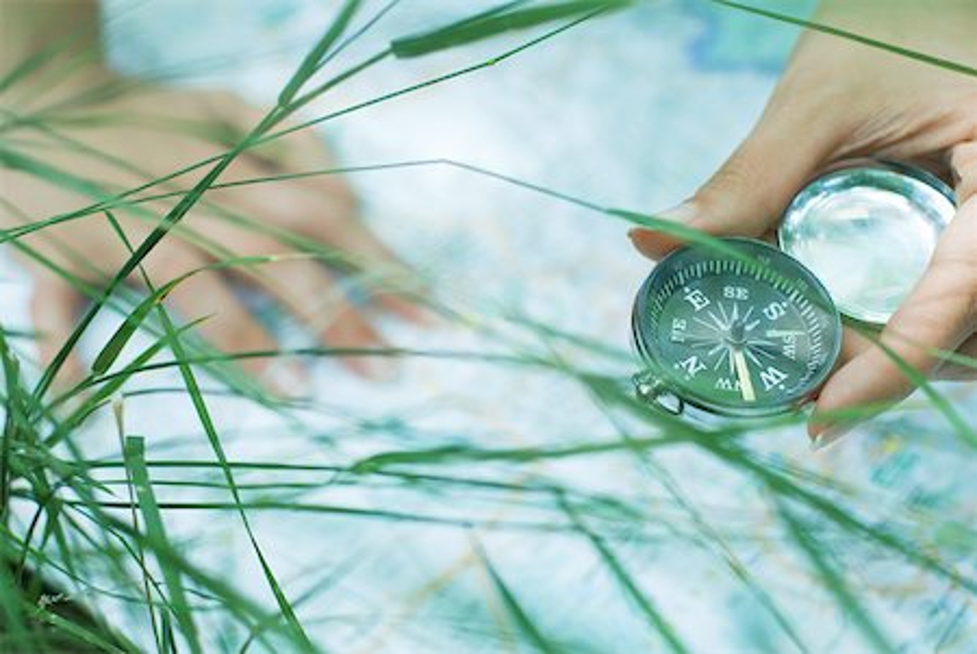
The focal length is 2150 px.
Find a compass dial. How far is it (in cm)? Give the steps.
Location: (737, 329)
Edge pixels: (635, 305), (836, 350)
Size in pixels = √((836 − 635)² + (350 − 305)²) = 206 px
Actual size ≈ 4.5 cm
Distance from the camera = focal length × actual size ÷ size in pixels = 2150 × 4.5 ÷ 206 = 47.0 cm
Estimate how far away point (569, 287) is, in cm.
57.1
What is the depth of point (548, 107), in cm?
61.1
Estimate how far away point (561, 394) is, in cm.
54.3
